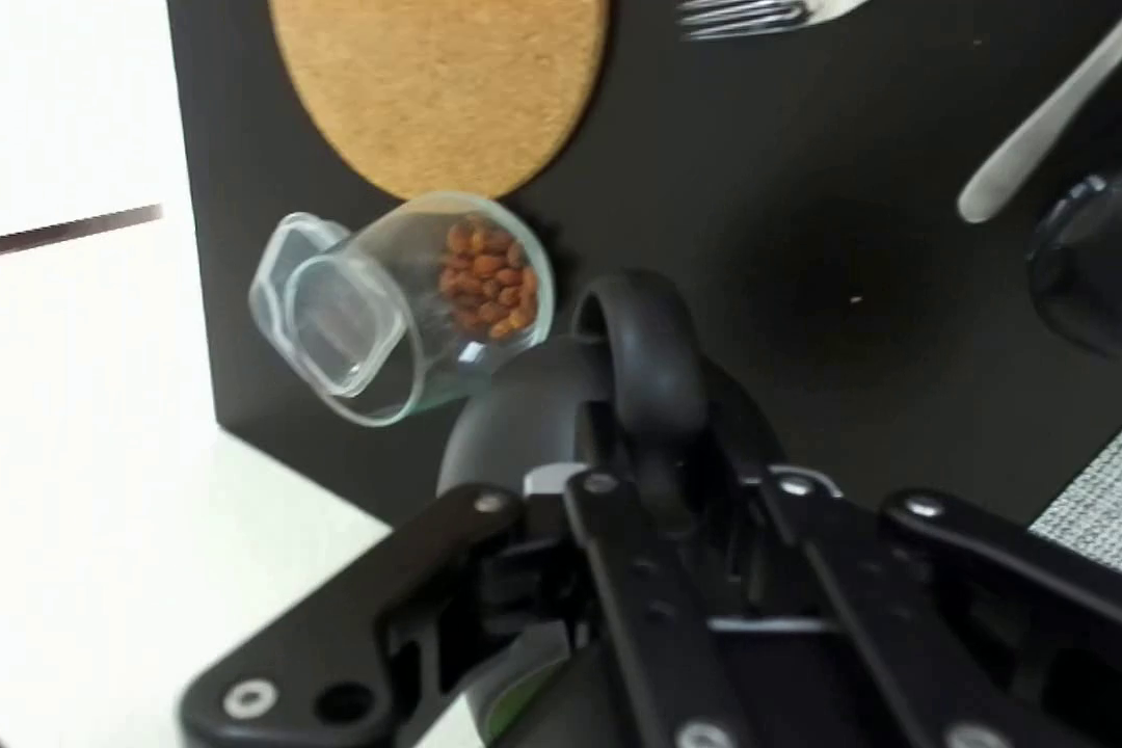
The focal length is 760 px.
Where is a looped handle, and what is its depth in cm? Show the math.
Position in the image: (635, 315)
Endpoints: (614, 376), (695, 335)
Size in the image = sqrt((695 - 614)^2 + (376 - 335)^2) = 91 px
Physical size: about 1.9 cm
Depth = focal length * physical size / size in the image = 760 * 1.9 / 91 = 15.9 cm
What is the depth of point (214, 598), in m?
0.458
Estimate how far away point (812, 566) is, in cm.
10.1
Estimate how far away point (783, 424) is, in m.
0.333
